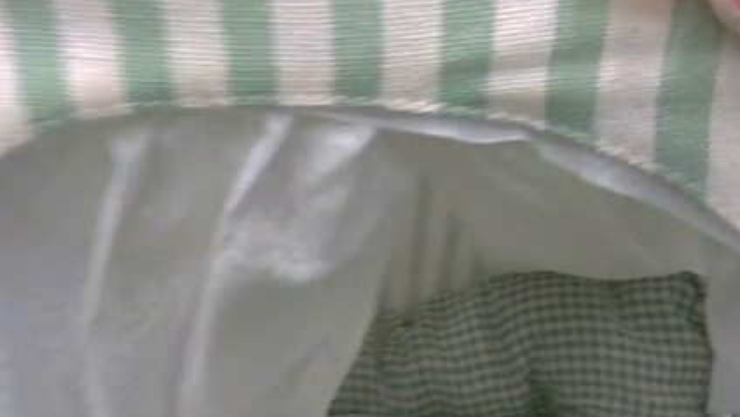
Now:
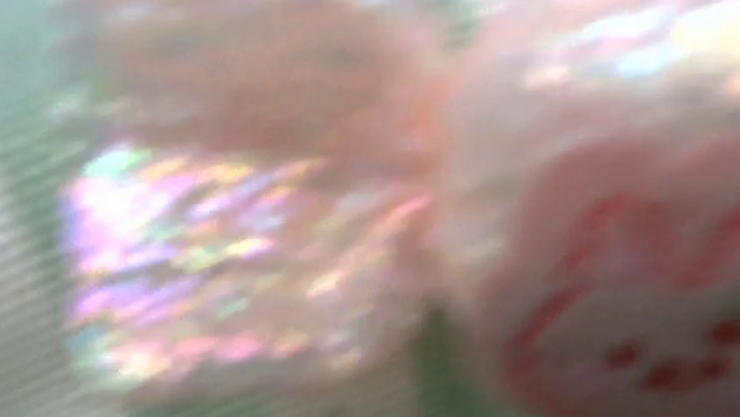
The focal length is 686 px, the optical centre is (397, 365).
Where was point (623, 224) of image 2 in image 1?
out of view
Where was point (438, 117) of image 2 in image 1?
out of view
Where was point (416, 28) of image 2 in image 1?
out of view
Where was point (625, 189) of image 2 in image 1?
out of view
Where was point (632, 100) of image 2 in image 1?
out of view
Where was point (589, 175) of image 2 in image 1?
out of view
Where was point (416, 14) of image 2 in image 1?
out of view
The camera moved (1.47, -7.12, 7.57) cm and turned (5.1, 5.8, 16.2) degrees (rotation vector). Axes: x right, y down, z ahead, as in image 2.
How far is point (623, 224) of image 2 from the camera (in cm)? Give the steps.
Match in image 1: out of view, so can't triangulate
Estimated depth ≈ 4.2 cm
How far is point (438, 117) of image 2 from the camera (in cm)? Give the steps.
Match in image 1: out of view, so can't triangulate
Estimated depth ≈ 4.4 cm
